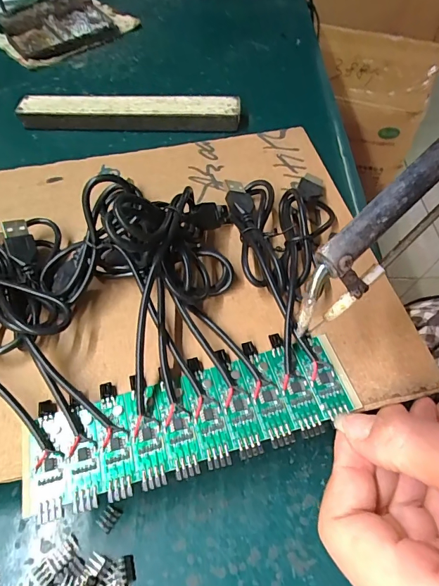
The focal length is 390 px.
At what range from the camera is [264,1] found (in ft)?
1.621

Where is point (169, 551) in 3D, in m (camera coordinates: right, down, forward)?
(-0.022, 0.113, 0.171)

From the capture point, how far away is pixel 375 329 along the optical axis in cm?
18.9

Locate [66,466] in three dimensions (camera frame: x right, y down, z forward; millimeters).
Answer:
(-62, 70, 159)

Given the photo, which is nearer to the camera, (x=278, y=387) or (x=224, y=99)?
(x=278, y=387)

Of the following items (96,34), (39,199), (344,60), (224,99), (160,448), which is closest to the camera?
(160,448)

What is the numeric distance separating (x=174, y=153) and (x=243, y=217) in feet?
0.313

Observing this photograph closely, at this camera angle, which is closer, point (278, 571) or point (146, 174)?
point (278, 571)

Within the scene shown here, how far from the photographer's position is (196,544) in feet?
0.564

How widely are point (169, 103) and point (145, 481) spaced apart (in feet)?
1.024

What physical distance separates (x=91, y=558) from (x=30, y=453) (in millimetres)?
54

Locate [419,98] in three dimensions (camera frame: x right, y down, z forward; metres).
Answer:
(0.533, -0.516, 1.042)

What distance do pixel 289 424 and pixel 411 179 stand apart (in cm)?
10.9

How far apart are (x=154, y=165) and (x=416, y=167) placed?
17.9 centimetres

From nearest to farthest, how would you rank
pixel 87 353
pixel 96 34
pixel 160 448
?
pixel 160 448
pixel 87 353
pixel 96 34

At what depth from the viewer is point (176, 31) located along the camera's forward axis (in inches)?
18.98

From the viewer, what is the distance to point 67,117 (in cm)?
35.4

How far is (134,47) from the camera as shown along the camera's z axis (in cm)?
45.1

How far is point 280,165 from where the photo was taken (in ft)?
0.879

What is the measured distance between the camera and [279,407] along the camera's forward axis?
16.9cm

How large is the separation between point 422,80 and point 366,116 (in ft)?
0.501

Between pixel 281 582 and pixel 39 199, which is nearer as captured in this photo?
pixel 281 582

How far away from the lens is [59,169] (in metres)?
0.273
